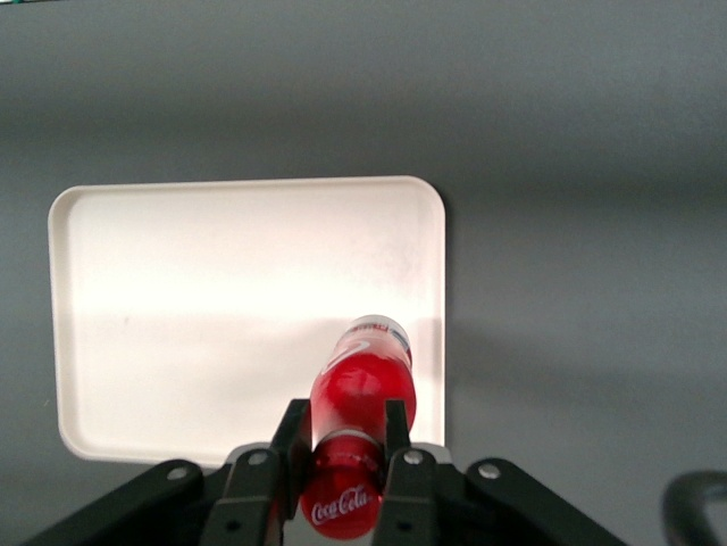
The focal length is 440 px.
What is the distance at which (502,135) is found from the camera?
1.215 feet

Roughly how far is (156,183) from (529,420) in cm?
40.5

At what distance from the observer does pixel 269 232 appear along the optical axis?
401 mm

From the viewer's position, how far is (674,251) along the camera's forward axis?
0.36 m

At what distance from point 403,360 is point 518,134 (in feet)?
0.82

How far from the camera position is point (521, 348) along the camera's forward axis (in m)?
0.38

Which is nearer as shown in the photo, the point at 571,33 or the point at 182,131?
the point at 571,33

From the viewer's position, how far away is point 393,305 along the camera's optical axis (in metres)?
0.39

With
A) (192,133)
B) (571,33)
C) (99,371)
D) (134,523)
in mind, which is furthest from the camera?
(99,371)

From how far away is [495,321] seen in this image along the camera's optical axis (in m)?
0.38

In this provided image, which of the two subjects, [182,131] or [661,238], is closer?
[661,238]

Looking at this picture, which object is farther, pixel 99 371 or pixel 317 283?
pixel 99 371

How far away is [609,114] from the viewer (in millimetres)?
359

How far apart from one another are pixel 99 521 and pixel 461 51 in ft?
1.29

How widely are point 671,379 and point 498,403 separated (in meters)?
0.14

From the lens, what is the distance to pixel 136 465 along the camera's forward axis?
0.43 m

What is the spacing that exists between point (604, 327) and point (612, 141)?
0.509 ft

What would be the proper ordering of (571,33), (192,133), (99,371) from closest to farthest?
(571,33) < (192,133) < (99,371)

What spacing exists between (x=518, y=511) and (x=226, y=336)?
36.4 centimetres

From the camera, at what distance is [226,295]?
41.0 cm

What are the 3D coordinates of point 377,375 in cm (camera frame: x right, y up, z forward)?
(0.4, -4.2, 18.0)

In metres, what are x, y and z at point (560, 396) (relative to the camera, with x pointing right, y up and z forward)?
(0.166, -0.107, 0.378)

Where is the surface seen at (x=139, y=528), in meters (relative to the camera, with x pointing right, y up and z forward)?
(-0.049, -0.054, 0.092)
